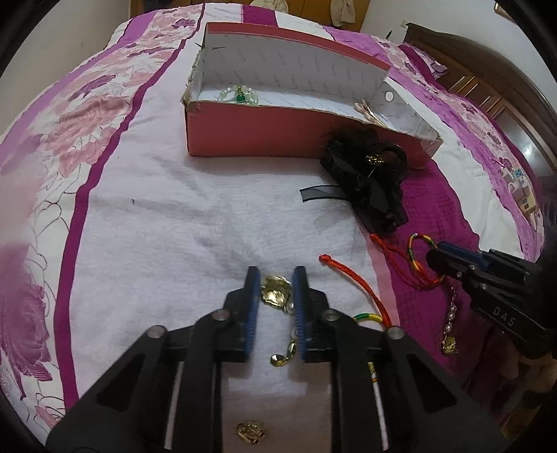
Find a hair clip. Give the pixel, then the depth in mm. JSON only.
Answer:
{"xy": [365, 109], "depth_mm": 256}

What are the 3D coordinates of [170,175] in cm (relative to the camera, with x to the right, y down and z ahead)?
(-7.4, -3.3, 13.6)

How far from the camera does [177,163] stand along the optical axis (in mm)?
143

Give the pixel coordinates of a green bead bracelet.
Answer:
(240, 95)

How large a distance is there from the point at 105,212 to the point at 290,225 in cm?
12.5

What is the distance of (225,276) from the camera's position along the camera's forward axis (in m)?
0.11

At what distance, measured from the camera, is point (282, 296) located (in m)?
0.11

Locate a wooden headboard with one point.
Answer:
[487, 87]

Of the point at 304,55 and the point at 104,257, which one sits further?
the point at 304,55

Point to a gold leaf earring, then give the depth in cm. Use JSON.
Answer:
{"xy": [276, 296], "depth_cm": 10.9}

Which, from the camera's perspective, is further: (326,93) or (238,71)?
(326,93)

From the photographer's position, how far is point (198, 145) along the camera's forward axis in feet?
0.46

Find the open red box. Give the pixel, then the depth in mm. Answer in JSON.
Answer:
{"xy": [265, 132], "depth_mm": 141}

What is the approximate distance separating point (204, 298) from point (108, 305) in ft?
0.19

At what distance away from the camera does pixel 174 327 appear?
0.09 m

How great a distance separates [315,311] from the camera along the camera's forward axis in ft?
0.27

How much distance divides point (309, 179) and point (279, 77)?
19.0 centimetres

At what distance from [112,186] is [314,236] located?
14.7 centimetres

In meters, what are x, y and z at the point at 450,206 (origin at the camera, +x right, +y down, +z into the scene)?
(0.206, -0.019, 0.188)

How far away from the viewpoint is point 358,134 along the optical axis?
14.4 cm

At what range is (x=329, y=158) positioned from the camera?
15.3 cm

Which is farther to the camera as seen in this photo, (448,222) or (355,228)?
(448,222)
